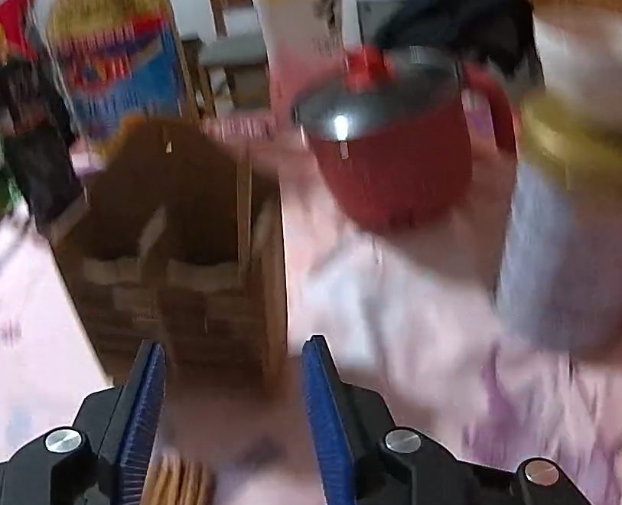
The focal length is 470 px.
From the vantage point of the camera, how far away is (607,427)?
0.280m

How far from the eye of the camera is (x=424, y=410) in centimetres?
32.1

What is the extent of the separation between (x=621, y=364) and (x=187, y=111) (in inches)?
22.16

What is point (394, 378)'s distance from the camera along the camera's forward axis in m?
0.345

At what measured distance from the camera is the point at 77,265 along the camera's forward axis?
0.922 ft

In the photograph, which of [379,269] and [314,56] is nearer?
[379,269]

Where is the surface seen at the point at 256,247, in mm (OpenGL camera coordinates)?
(-30, 3, -260)

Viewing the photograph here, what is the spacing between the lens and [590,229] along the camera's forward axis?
265 mm

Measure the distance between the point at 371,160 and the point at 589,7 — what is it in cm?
60.8

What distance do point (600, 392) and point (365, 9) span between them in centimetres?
240.1

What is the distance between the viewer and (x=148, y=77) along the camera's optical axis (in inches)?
20.19

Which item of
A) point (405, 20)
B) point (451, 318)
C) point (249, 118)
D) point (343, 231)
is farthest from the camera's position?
point (405, 20)

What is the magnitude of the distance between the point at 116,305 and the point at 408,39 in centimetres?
85.7

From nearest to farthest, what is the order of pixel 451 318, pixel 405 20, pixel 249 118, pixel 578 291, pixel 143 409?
pixel 143 409, pixel 578 291, pixel 451 318, pixel 249 118, pixel 405 20

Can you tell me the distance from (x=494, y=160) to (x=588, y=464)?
34.3 centimetres

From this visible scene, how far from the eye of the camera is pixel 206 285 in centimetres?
27.3

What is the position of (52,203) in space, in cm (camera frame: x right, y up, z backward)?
(-32.3, 6.1, -52.6)

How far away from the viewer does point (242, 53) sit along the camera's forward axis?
85.14 inches

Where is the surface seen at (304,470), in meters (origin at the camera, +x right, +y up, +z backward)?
(0.000, -0.147, -0.294)

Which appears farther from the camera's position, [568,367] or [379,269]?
[379,269]

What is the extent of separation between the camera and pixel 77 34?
463 millimetres

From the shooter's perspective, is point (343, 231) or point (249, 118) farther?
point (249, 118)

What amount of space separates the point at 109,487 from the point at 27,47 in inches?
113.12
